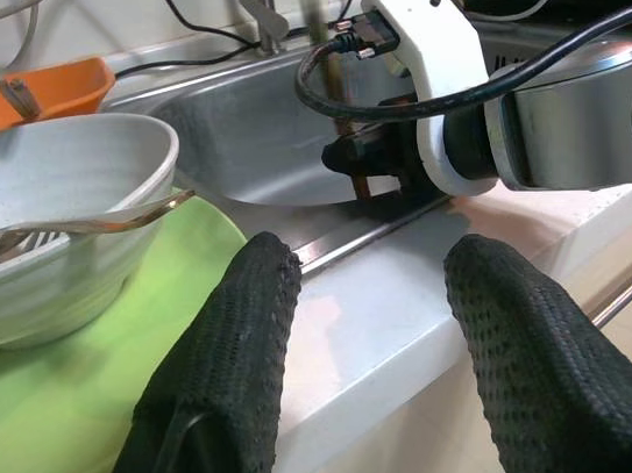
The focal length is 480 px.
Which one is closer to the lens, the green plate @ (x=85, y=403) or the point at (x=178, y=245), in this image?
the green plate @ (x=85, y=403)
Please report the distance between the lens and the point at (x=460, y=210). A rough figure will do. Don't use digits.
twenty-eight centimetres
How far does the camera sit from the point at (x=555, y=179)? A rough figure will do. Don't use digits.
twenty centimetres
